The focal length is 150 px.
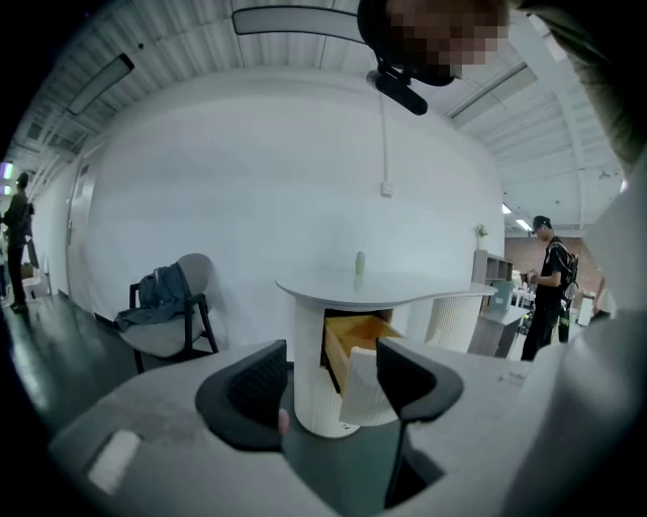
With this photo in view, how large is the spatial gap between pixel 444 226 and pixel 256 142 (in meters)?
1.572

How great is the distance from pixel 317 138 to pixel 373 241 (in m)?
0.806

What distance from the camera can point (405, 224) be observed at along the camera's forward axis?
1.013 metres

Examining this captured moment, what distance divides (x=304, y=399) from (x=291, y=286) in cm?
55.1

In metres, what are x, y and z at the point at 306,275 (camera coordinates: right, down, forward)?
(-0.095, 0.066, 0.686)

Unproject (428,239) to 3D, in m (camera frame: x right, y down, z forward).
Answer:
(0.794, -0.168, 1.058)

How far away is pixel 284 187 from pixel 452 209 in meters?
1.405

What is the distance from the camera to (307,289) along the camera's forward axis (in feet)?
1.332

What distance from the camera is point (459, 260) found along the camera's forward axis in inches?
44.99

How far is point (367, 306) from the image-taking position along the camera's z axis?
33.0cm

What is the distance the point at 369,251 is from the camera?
38.50 inches

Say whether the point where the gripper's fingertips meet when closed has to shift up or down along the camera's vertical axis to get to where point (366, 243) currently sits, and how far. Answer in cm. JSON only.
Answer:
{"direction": "up", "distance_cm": 16.6}

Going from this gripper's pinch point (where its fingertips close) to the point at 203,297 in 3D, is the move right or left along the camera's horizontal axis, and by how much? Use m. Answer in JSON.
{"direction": "left", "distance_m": 0.589}

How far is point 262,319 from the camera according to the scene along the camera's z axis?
892mm

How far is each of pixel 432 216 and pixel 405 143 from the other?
0.642m

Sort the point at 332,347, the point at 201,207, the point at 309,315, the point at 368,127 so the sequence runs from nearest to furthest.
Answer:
the point at 332,347 → the point at 309,315 → the point at 201,207 → the point at 368,127

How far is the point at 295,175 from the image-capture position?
2.823 ft

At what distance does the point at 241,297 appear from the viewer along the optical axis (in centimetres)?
86.0

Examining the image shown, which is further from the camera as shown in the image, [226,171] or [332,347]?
[226,171]

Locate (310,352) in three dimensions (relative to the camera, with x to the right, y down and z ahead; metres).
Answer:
(-0.056, 0.310, 0.459)

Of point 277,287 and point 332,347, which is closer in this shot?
point 332,347

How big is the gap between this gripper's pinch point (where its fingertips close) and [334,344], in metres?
0.325

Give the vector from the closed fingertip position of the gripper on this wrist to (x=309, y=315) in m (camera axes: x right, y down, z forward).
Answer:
(-0.063, 0.118, 0.346)

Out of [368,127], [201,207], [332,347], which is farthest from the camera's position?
[368,127]

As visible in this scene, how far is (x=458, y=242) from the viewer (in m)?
1.126

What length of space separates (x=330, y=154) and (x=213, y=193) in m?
0.796

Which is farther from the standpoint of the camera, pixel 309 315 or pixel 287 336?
pixel 287 336
